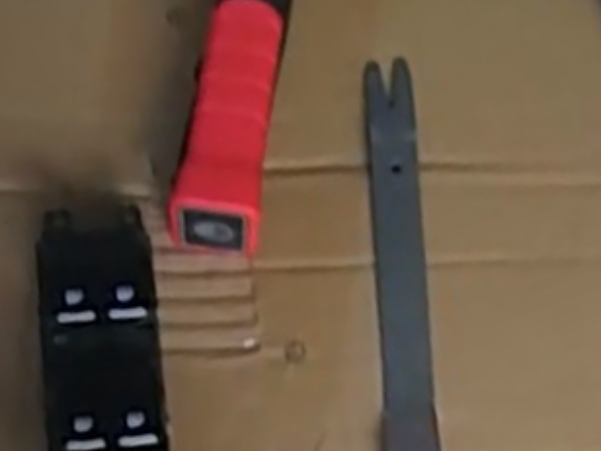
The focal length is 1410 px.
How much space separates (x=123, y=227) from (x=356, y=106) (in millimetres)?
152

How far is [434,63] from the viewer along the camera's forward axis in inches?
28.15

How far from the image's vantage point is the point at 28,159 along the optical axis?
0.663 meters

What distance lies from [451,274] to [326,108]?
10.8 centimetres

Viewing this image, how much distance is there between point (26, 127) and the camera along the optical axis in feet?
2.203

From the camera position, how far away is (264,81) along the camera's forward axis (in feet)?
2.113

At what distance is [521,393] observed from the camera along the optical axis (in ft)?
2.049

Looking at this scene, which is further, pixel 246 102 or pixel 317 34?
pixel 317 34

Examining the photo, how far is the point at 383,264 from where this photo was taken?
2.150ft

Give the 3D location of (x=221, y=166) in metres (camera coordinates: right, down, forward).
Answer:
(-0.035, -0.025, 0.620)

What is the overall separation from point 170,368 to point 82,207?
81 millimetres

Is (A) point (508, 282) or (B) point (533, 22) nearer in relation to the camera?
(A) point (508, 282)

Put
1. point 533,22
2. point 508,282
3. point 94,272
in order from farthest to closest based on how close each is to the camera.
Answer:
point 533,22 → point 508,282 → point 94,272

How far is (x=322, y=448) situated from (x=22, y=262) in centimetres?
16.0

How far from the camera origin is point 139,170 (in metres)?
0.674

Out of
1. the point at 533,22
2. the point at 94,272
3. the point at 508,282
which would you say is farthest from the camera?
the point at 533,22

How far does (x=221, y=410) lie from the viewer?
2.047 ft

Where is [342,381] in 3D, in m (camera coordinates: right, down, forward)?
(0.019, 0.070, 0.630)

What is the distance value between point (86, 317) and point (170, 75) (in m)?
0.159

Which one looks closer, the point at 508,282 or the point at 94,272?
the point at 94,272

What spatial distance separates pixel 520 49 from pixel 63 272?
26.7cm

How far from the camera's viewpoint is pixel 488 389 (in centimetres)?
62.6

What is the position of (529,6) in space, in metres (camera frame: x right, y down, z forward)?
(0.117, -0.112, 0.727)
